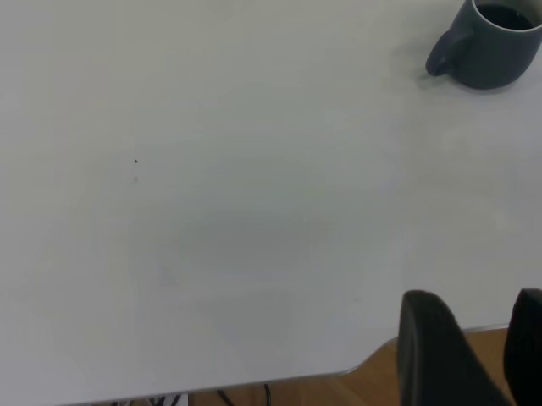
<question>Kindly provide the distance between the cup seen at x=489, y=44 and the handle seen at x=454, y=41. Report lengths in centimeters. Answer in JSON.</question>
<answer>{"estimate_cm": 3.4}</answer>
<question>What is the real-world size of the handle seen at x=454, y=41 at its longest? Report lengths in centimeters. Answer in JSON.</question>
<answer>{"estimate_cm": 5.9}</answer>
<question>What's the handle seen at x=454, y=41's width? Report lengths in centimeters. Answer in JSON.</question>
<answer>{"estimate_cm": 2.8}</answer>
